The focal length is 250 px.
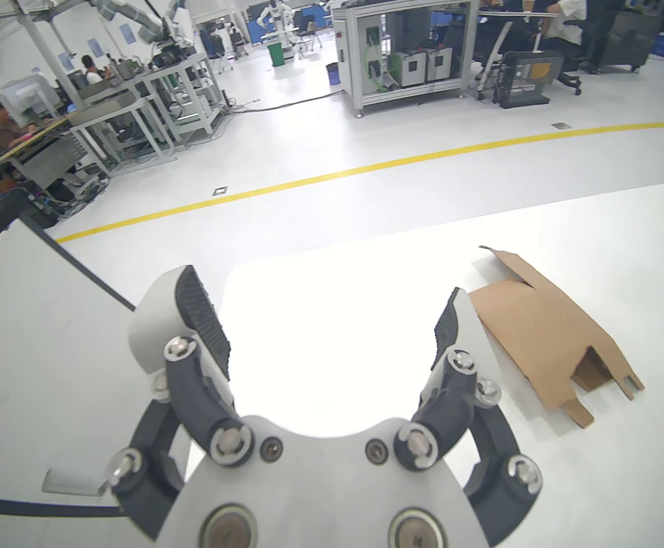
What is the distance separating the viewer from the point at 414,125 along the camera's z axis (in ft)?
7.44

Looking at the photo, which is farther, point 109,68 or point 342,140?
point 109,68

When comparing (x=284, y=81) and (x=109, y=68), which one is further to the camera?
(x=284, y=81)

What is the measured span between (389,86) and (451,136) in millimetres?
987

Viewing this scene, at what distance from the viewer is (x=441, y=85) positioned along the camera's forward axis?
242.7cm

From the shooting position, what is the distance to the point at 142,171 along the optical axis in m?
2.94

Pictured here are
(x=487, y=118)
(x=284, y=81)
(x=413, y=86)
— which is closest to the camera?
(x=487, y=118)

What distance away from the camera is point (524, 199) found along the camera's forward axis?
1.39m

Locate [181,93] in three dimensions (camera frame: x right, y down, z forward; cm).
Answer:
(-185.7, -239.9, 307.4)

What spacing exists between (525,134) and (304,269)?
2.41 metres

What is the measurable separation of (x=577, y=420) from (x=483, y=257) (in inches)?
9.54

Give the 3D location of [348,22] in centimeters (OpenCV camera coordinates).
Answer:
(22.2, -225.9, 205.8)

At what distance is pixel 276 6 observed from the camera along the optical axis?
5.26m

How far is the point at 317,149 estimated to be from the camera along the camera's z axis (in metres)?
2.31

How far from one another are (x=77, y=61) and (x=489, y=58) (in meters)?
5.42

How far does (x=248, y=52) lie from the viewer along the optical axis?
6.16m

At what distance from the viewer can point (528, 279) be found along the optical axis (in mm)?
299

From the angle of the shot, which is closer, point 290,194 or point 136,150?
point 290,194

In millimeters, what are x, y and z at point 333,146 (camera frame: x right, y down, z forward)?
(90, -1217, 2287)

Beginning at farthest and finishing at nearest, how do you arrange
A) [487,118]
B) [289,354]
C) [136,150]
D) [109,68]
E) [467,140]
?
[136,150], [109,68], [487,118], [467,140], [289,354]

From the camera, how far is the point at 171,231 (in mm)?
1940

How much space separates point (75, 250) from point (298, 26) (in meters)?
6.95

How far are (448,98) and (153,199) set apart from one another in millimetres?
3246
